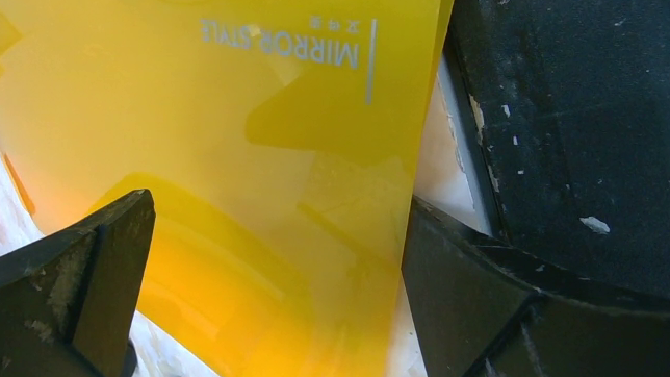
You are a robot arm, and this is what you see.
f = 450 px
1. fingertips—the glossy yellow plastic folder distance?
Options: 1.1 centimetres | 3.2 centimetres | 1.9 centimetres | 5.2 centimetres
5.2 centimetres
